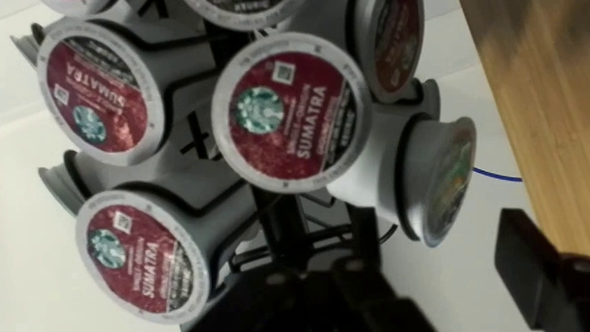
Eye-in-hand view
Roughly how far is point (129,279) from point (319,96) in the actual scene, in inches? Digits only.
3.5
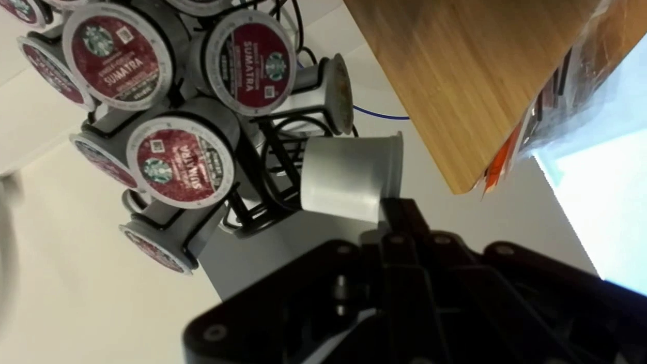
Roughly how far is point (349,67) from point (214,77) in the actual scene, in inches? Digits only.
30.8
